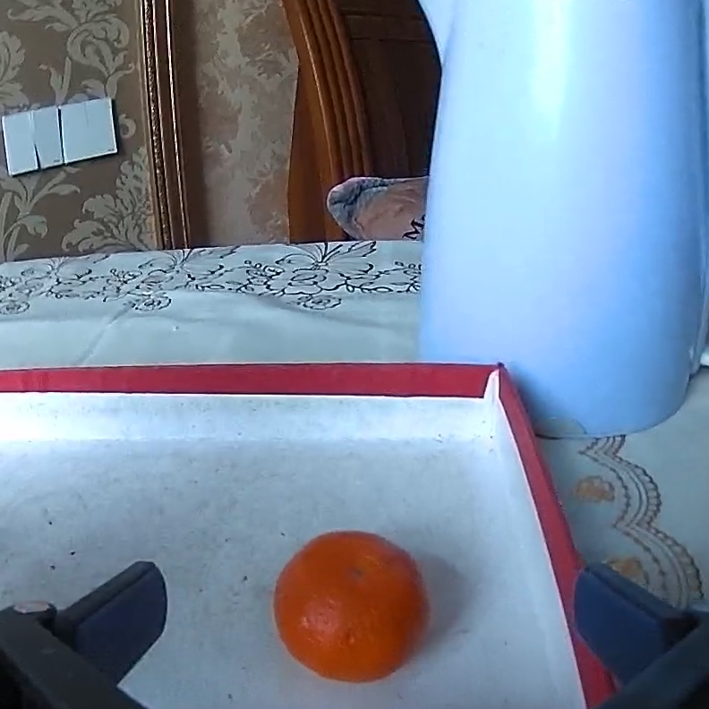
**After setting the jaws for the pale blue electric kettle and then reaching for the orange located at (351, 604), is the jaw gap too narrow or too wide?**
too wide

**Tap the pale blue electric kettle on its left side, camera view. Does the pale blue electric kettle end up closer or farther, relative to the orange located at (351, 604)?**
farther

**Claim one: the orange located at (351, 604) is longer than the pale blue electric kettle. Claim two: the orange located at (351, 604) is shorter than the pale blue electric kettle. Which one can be rejected, claim one or claim two?**
claim one

**Adding atmospheric haze in post, where far objects fade toward gray, which of the pale blue electric kettle or the orange located at (351, 604) would keep more of its original color?**
the orange

**Would a student be correct in claiming the camera is closer to the orange located at (351, 604) than to the pale blue electric kettle?**
yes

**Taking max over x of the image's centre point and the pale blue electric kettle, which would be picked, the object or the centre?**
the object

